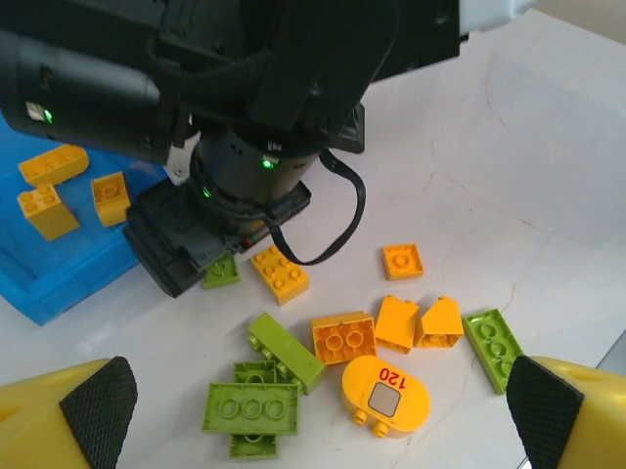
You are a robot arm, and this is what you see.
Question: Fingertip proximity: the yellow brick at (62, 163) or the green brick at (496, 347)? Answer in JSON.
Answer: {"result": "green brick"}

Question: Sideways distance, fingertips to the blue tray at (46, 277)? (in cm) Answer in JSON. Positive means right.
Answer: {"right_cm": -20.9}

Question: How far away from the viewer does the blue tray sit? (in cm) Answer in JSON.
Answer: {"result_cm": 29.3}

